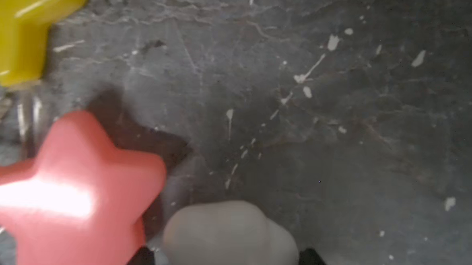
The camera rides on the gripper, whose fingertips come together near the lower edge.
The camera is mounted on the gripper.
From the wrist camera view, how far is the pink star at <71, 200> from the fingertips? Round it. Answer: It's 6 cm.
